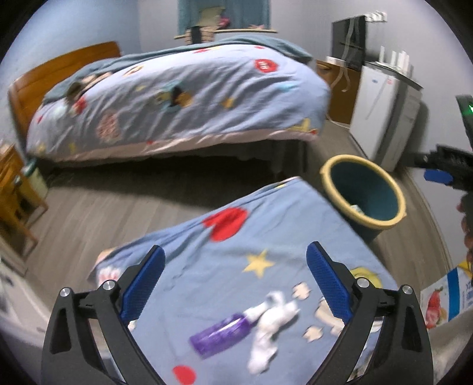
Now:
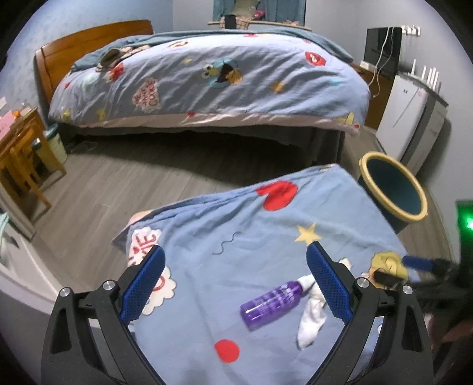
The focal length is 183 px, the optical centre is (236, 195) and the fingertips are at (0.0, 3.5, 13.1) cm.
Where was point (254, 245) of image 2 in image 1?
[203, 278]
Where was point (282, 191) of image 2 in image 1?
[230, 219]
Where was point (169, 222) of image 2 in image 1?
[125, 261]
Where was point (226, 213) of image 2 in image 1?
[174, 250]
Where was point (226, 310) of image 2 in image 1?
[179, 339]
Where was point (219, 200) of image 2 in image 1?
[168, 236]
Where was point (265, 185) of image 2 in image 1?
[213, 215]
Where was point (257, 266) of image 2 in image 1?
[205, 299]
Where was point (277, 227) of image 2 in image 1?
[225, 257]
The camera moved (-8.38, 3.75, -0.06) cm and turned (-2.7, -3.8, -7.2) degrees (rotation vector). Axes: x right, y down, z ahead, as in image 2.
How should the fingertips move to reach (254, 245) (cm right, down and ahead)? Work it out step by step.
In image 1: (203, 278)
Lens distortion: too large to triangulate
Depth by eye ≈ 29.1 cm
Right of the camera ≈ 3.0 cm
Down from the camera ≈ 8.2 cm
Offset = (right, down, depth) − fingertips = (3.0, 8.2, 29.1) − (0.0, 3.5, 13.1) = (3.0, 4.7, 16.0) cm
Between the fingers? no
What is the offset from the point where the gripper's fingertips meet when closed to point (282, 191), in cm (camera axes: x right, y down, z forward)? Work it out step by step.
In image 1: (230, 219)
Lens distortion: small
With the camera's turn undone = (230, 219) rotated by (2.7, 3.8, 7.2) degrees = (240, 210)
Parallax in x = 240 − 282 = -42 px
Pixels from centre = 240 − 236 = 4 px
Depth = (focal length × move right − pixels from centre × move ahead) / parallax = (183 × (-8.38) − 4 × (-0.06)) / (-42) = (-1533.54 − (-0.24)) / (-42) = -1533.3 / (-42) = 36.5 cm
Right of the camera ≈ 9.3 cm
Down from the camera ≈ -0.9 cm
Offset = (right, down, depth) − fingertips = (9.3, -0.9, 36.5) − (0.0, 3.5, 13.1) = (9.3, -4.4, 23.4) cm
Between the fingers? no
